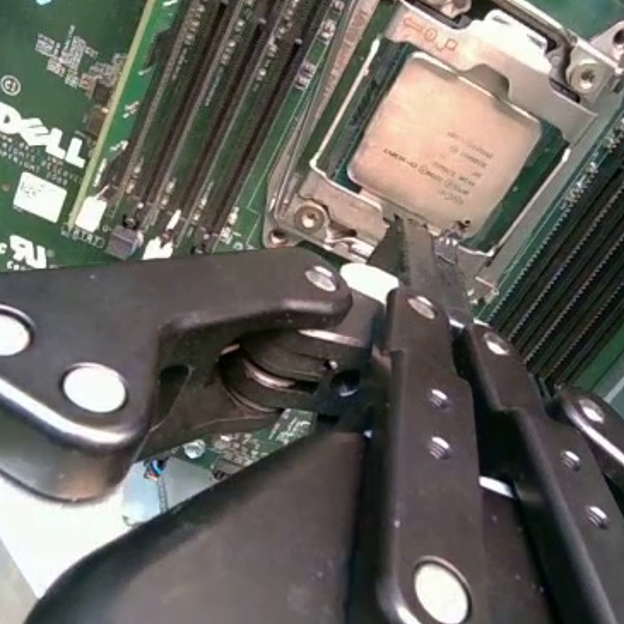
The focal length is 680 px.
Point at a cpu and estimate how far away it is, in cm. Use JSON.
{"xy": [438, 147], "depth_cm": 18.2}
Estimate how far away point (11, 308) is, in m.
0.073
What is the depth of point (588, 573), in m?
0.074
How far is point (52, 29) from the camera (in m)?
0.173
